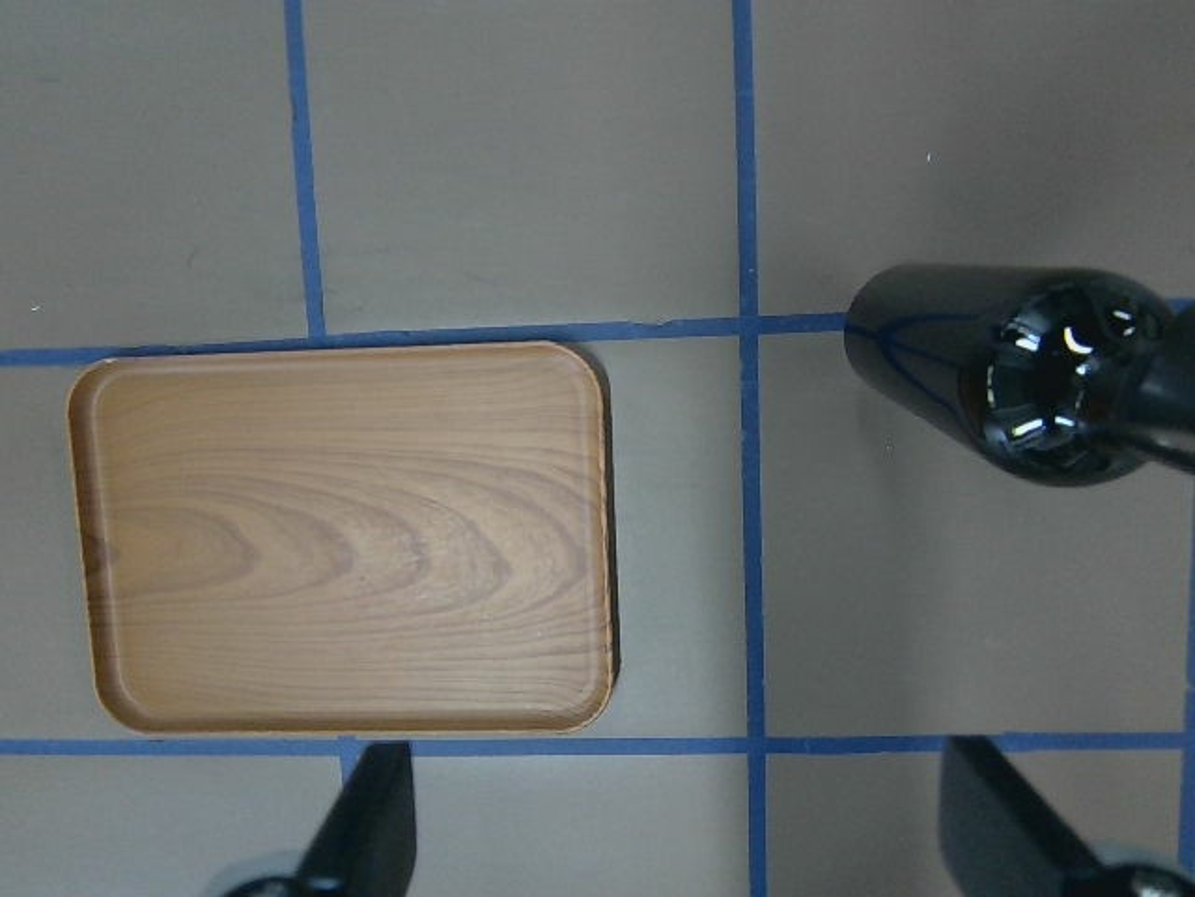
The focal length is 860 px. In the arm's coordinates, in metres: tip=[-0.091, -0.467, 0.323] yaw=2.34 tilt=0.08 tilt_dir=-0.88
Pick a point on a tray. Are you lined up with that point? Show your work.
Tray: at (350, 541)
Where the gripper would land: (670, 494)
Gap right in the picture ≈ -0.186 m
Gap up in the picture ≈ -0.027 m
Picture right, in the arm's axes = (cos(yaw), sin(yaw)) = (cos(2.34), sin(2.34)) = (-0.696, 0.718)
Picture up, in the arm's axes = (-sin(yaw), cos(yaw)) = (-0.718, -0.696)
Move = gap right · picture right + gap up · picture up = -0.186 · (-0.696, 0.718) + (-0.027) · (-0.718, -0.696) = (0.149, -0.115) m
Goal = tip + move = (-0.091, -0.467) + (0.149, -0.115) = (0.058, -0.582) m
Distance to move = √(0.149² + (-0.115)²) = 0.188 m
Lined up (within 0.02 m)? 0.188 ≥ 0.02, so no
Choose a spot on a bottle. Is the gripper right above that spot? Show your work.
Bottle: at (1055, 369)
Where the gripper would land: (670, 494)
Gap right in the picture ≈ 0.120 m
Gap up in the picture ≈ 0.071 m
Picture right, in the arm's axes = (cos(yaw), sin(yaw)) = (cos(2.34), sin(2.34)) = (-0.696, 0.718)
Picture up, in the arm's axes = (-sin(yaw), cos(yaw)) = (-0.718, -0.696)
Move = gap right · picture right + gap up · picture up = 0.120 · (-0.696, 0.718) + 0.071 · (-0.718, -0.696) = (-0.134, 0.037) m
Goal = tip + move = (-0.091, -0.467) + (-0.134, 0.037) = (-0.225, -0.430) m
Distance to move = √((-0.134)² + 0.037²) = 0.139 m
Lined up (within 0.02 m)? 0.139 ≥ 0.02, so no
